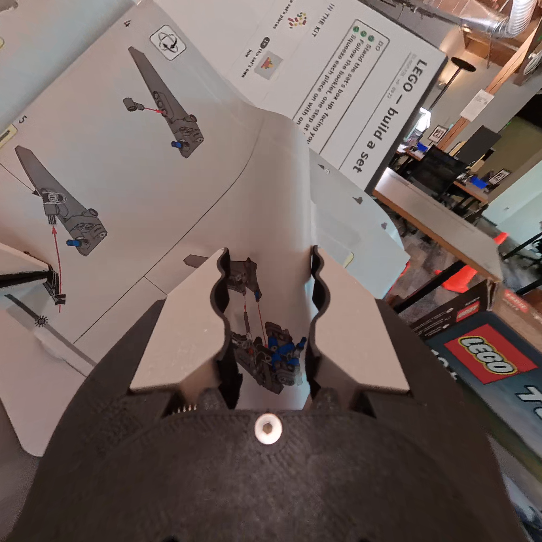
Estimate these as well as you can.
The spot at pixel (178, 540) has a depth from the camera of 4 cm.
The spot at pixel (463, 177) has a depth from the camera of 310 cm.
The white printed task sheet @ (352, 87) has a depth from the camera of 17 cm.
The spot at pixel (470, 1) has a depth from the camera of 418 cm.
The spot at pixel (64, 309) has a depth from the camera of 13 cm.
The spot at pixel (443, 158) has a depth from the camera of 262 cm.
